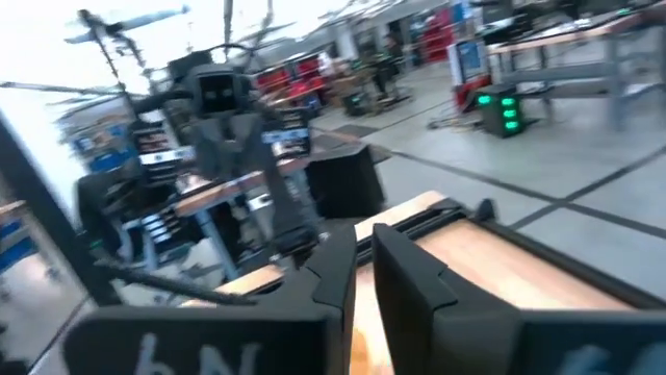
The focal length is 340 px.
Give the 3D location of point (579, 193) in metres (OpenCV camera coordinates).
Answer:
(1.583, 0.055, 2.124)

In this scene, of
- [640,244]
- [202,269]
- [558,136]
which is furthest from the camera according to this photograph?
[558,136]

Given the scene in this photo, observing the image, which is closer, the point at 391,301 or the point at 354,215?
the point at 391,301

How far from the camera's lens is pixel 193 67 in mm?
378

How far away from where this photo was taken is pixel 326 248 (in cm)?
8.8

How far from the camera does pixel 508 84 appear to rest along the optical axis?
341.5cm

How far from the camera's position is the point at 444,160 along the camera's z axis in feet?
10.94

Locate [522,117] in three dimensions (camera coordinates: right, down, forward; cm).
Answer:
(193.4, -68.3, 337.0)

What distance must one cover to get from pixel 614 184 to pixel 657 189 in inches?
7.71

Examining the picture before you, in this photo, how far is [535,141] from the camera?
3.10 metres

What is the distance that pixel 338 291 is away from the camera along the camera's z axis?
0.216 ft

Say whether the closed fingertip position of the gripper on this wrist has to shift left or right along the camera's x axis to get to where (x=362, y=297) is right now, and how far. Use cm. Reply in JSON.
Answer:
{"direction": "right", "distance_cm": 4.7}

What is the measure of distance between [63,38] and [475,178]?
15.126 feet

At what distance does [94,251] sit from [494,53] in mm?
4151

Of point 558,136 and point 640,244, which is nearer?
point 640,244

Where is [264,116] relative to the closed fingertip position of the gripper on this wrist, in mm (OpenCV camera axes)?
(-90, -99, 286)

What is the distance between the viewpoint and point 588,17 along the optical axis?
306.0cm

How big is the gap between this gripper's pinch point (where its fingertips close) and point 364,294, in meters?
0.56

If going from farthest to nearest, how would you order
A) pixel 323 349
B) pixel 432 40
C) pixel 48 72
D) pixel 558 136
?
pixel 432 40
pixel 48 72
pixel 558 136
pixel 323 349

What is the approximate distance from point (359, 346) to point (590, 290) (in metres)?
0.34

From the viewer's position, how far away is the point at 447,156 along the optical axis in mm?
3424

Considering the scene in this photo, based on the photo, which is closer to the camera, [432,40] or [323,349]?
[323,349]

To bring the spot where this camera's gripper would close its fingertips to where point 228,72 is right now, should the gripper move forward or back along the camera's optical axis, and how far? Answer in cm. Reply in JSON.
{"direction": "forward", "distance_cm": 27.2}

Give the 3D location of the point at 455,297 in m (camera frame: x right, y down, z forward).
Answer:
(0.023, 0.021, 0.063)

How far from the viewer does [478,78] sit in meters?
4.25

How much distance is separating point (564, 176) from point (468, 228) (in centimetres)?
213.2

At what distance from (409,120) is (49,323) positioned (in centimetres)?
488.3
